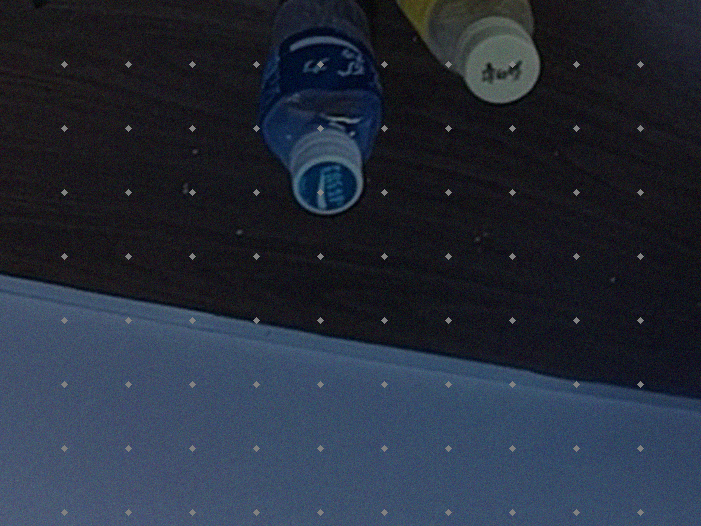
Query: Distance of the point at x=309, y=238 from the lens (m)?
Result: Estimated at 0.57 metres.
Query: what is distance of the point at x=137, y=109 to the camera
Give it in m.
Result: Estimated at 0.49 metres.
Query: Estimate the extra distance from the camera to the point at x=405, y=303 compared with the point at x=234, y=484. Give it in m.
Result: About 0.09 metres further away.
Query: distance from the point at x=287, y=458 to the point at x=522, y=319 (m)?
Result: About 0.26 metres.
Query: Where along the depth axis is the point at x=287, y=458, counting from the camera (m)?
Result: It's roughly 0.56 metres from the lens.
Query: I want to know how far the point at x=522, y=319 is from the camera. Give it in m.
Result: 0.64 metres from the camera.
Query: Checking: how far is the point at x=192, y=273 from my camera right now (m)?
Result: About 0.59 metres.
